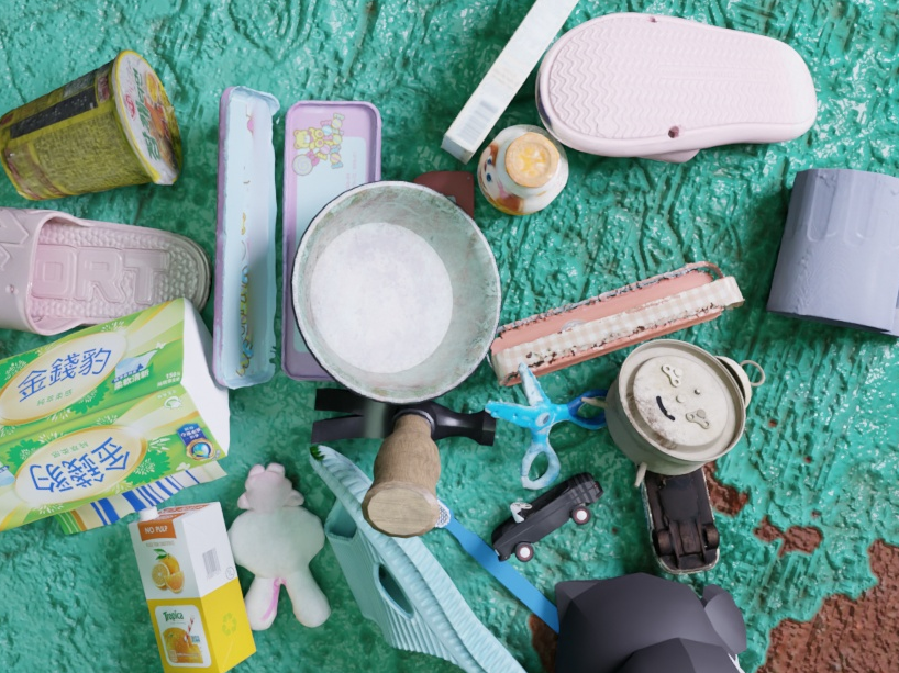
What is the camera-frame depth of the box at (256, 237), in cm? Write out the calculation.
Edges: (262, 90), (254, 386)
Actual size parallel to the image plane ≈ 21.8 cm
Size in pixels = √((262 - 254)² + (386 - 90)²) = 296 px
Focal length ≈ 1010 px
Depth = focal length · actual size / size in pixels = 1010 · 21.8 / 296 = 74.4 cm
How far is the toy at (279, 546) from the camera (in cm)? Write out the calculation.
Edges: (257, 464), (268, 627)
Actual size parallel to the image plane ≈ 12.4 cm
Size in pixels = √((268 - 257)² + (627 - 464)²) = 163 px
Depth = focal length · actual size / size in pixels = 1010 · 12.4 / 163 = 76.8 cm
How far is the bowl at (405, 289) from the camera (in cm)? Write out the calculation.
Edges: (395, 181), (396, 404)
Actual size parallel to the image plane ≈ 15.9 cm
Size in pixels = √((396 - 395)² + (404 - 181)²) = 223 px
Depth = focal length · actual size / size in pixels = 1010 · 15.9 / 223 = 72.0 cm
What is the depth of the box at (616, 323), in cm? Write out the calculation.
Edges: (490, 361), (735, 279)
Actual size parallel to the image plane ≈ 18.7 cm
Size in pixels = √((735 - 490)² + (361 - 279)²) = 258 px
Depth = focal length · actual size / size in pixels = 1010 · 18.7 / 258 = 73.2 cm
